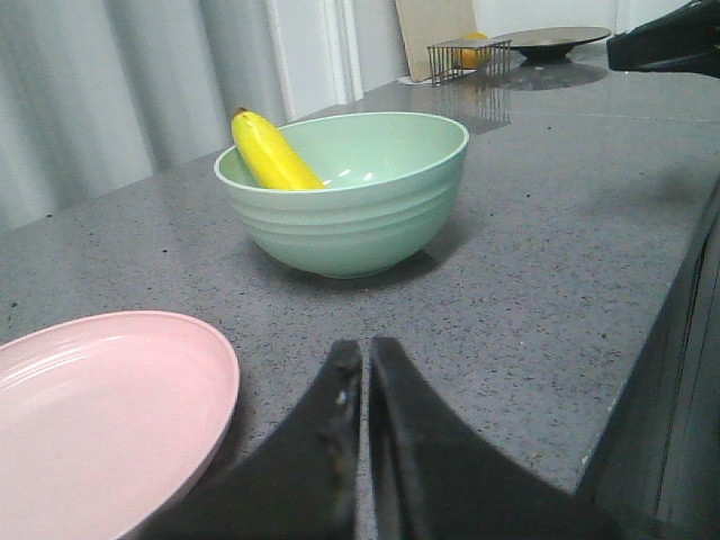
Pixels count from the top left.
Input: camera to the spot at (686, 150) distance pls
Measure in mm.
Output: Approx. 628 millimeters
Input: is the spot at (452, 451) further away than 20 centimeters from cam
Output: No
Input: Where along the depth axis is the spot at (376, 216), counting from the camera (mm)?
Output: Approx. 352 millimeters
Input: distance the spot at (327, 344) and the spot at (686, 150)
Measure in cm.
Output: Approx. 49.8 centimeters
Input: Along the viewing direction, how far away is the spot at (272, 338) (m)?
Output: Approx. 0.379 meters
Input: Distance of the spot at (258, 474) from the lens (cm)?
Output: Approx. 6.4 centimeters
